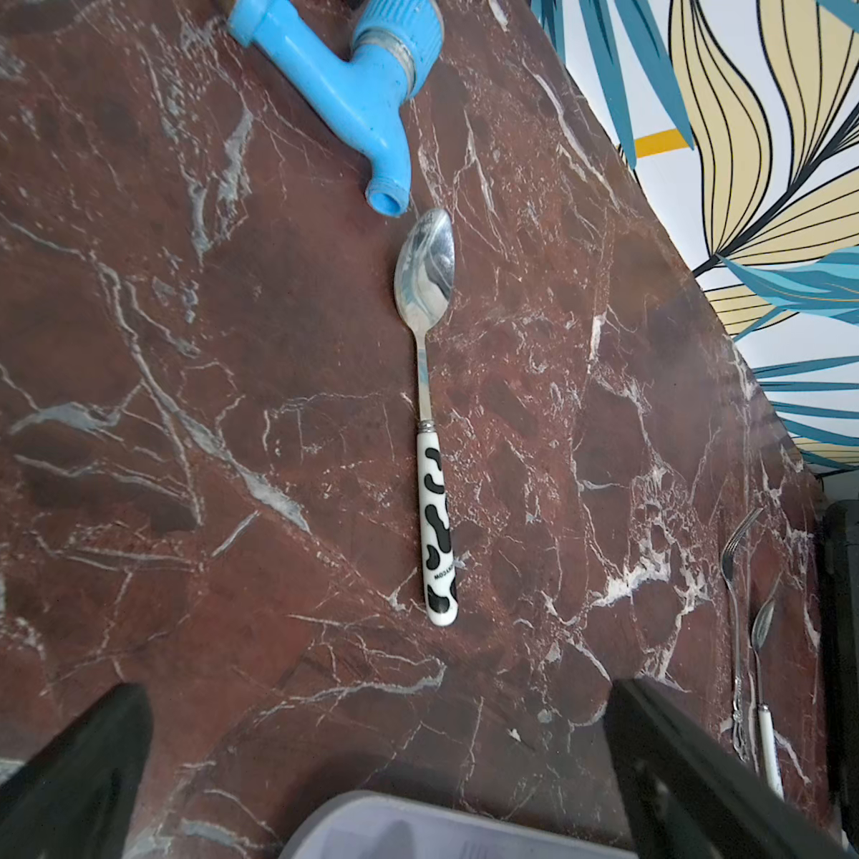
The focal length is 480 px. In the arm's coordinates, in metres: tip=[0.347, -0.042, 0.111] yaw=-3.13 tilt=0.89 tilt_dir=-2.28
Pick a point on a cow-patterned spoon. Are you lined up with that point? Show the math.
Cow-patterned spoon: at (437, 521)
Spot straight below the gripper: (206, 617)
Error right in the image ≈ 0.098 m
Error up in the image ≈ 0.029 m
Image right, in the arm's axes = (cos(yaw), sin(yaw)) = (cos(-3.13), sin(-3.13)) = (-1.000, -0.012)
Image up, in the arm's axes = (-sin(yaw), cos(yaw)) = (0.012, -1.000)
Move = error right * image right + error up * image up = 0.098 * (-1.000, -0.012) + 0.029 * (0.012, -1.000) = (-0.098, -0.030) m
New position = tip + move = (0.347, -0.042) + (-0.098, -0.030) = (0.249, -0.072) m
Length of the move = sqrt((-0.098)^2 + (-0.030)^2) = 0.102 m
Lined up (within 0.02 m)? 0.102 >= 0.02, so no
